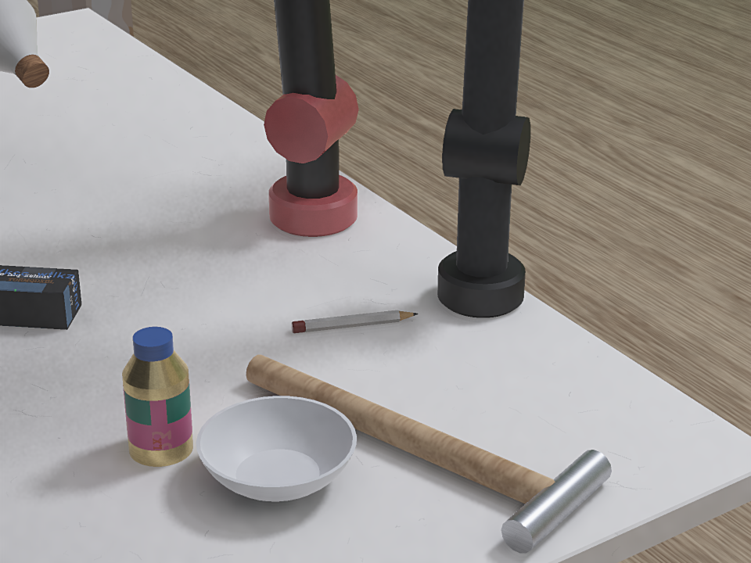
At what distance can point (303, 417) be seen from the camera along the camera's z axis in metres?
1.188

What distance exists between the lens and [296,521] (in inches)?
43.64

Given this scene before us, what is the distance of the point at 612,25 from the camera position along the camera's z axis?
13.620 ft

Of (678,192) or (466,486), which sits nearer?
(466,486)

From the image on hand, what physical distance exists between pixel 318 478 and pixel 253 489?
0.155ft

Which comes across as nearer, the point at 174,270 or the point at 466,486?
the point at 466,486

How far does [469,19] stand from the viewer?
1.279 meters

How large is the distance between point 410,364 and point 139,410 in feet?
0.858

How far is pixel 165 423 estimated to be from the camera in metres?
1.151

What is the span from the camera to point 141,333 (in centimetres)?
114.6

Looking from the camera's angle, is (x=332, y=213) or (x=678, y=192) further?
(x=678, y=192)

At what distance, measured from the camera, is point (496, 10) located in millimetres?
1261

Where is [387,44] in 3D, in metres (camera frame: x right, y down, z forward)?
(0.032, -0.626, 4.005)

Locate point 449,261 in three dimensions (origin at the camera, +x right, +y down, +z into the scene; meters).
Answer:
(0.068, -0.018, 1.394)

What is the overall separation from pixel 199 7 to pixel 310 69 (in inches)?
114.75

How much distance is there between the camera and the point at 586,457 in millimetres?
1135

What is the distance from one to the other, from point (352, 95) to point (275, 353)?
0.319 m
